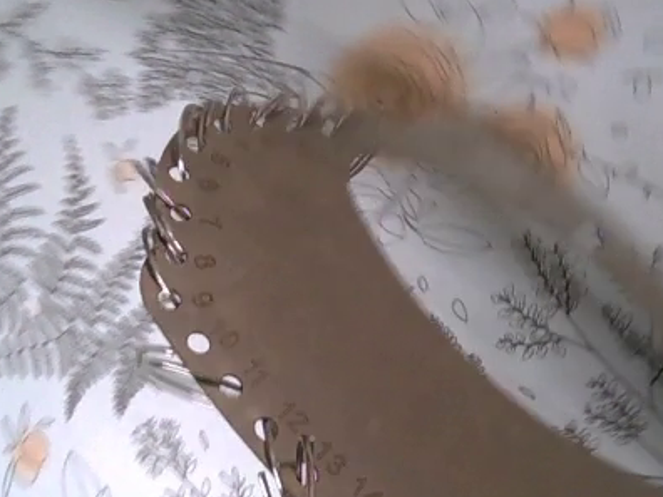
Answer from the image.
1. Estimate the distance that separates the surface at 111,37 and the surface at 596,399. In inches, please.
7.7 inches
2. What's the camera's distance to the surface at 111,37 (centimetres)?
23.3 centimetres
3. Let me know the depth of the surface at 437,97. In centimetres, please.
20.3 centimetres
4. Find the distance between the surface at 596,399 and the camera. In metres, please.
0.178 metres
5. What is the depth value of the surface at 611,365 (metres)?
0.179 metres
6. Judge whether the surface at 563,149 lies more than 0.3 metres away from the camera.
no
